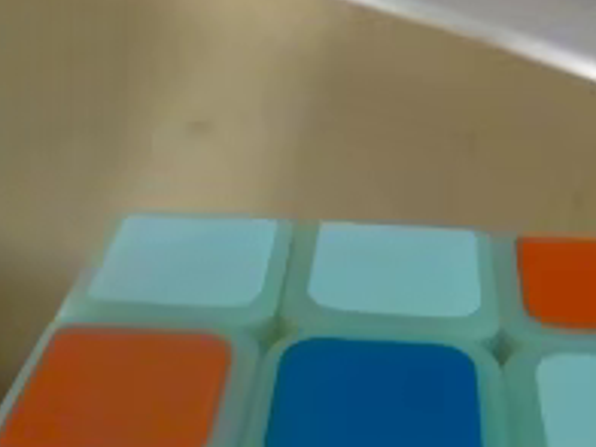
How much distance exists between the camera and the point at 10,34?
22.7 cm

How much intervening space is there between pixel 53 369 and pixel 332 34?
0.504 feet

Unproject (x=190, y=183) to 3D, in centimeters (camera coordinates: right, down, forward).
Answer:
(-2.5, -1.0, 23.6)

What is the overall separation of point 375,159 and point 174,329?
151 mm

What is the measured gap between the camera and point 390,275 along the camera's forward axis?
89mm

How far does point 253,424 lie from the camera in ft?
0.242

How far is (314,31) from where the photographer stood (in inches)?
8.62

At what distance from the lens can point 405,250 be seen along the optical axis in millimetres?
91

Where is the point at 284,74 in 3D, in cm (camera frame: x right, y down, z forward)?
(-0.3, -3.4, 22.4)

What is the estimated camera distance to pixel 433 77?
0.220 meters

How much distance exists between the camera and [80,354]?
3.11 inches

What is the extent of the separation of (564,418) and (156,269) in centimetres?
3.7

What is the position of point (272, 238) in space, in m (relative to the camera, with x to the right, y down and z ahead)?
(-0.002, 0.001, 0.094)

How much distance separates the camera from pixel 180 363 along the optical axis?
0.078 meters

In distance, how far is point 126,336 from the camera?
8.1 centimetres
